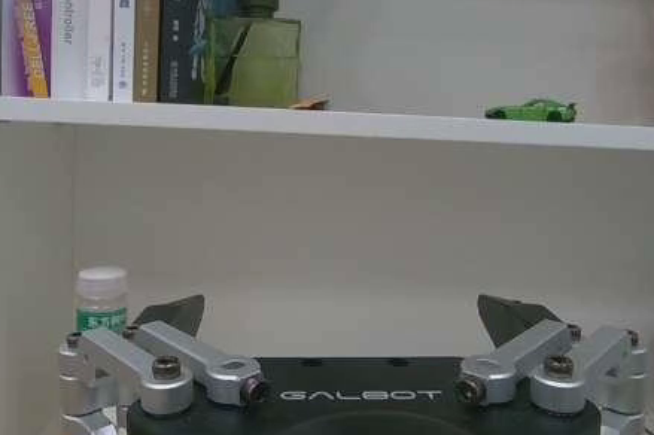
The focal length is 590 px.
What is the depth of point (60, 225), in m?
0.647
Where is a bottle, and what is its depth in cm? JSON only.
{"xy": [103, 300], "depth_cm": 48.2}
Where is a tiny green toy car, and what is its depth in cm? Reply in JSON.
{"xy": [531, 109], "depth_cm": 54.4}
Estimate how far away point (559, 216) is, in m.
0.710
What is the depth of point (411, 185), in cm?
70.1
